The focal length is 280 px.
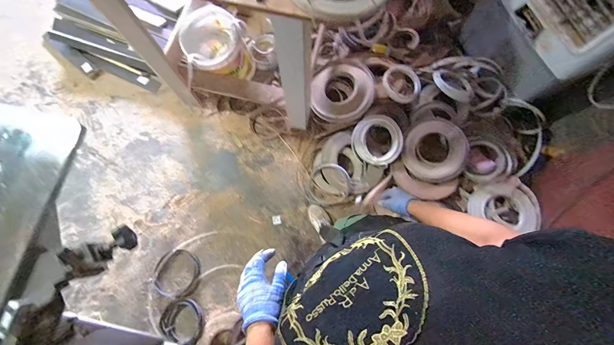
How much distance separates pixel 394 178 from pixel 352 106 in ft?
1.42

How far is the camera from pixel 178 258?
55.55 inches

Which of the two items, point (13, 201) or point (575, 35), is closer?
point (13, 201)

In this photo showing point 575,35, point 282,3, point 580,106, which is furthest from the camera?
point 580,106

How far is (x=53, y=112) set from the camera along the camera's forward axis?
1625 mm

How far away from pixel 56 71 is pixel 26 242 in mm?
1742

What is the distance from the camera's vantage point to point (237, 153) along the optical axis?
153.8 centimetres

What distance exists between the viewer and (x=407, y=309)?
0.822ft

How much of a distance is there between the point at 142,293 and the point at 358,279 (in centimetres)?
149.4

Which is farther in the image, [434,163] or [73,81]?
[73,81]

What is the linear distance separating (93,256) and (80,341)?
16.26 inches

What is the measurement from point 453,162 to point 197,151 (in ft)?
4.51

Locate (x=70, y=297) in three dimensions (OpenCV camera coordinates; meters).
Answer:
(-1.218, 0.647, 1.419)

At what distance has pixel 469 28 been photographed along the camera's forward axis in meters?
1.34

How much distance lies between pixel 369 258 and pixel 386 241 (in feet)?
0.09

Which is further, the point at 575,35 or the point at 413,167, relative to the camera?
the point at 413,167

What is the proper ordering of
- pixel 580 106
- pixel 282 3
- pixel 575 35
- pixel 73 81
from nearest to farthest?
pixel 282 3 < pixel 575 35 < pixel 580 106 < pixel 73 81

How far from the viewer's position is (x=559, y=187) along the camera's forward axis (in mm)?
1147

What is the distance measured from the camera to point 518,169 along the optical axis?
1323 millimetres

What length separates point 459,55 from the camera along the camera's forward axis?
1466 millimetres

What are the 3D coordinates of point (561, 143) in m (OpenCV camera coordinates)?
(1.321, -0.150, 1.428)

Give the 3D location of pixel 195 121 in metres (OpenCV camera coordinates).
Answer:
(-0.631, -0.290, 1.563)

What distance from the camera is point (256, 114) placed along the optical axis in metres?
1.55
